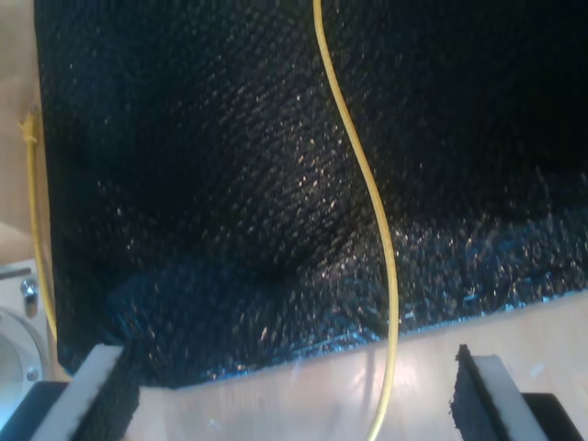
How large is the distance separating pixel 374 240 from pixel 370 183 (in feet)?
0.134

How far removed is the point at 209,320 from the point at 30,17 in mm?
332

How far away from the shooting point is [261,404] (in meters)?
0.429

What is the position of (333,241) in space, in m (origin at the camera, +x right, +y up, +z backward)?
(0.022, -0.016, -0.383)

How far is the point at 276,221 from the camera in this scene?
38.9 centimetres

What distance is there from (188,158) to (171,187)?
0.99 inches

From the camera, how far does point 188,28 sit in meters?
0.437

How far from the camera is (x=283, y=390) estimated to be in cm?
43.1

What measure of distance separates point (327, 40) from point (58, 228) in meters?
0.242

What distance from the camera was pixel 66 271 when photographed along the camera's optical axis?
394mm

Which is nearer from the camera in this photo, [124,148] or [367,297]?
[367,297]

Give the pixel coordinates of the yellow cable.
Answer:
[375, 195]

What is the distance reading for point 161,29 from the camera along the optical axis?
0.438m

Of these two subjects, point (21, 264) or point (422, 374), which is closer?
point (422, 374)

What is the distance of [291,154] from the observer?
403 mm

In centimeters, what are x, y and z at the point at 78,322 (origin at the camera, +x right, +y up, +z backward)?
(-15.0, -7.0, -38.1)

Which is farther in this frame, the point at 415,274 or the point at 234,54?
the point at 234,54

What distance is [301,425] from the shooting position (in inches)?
16.65
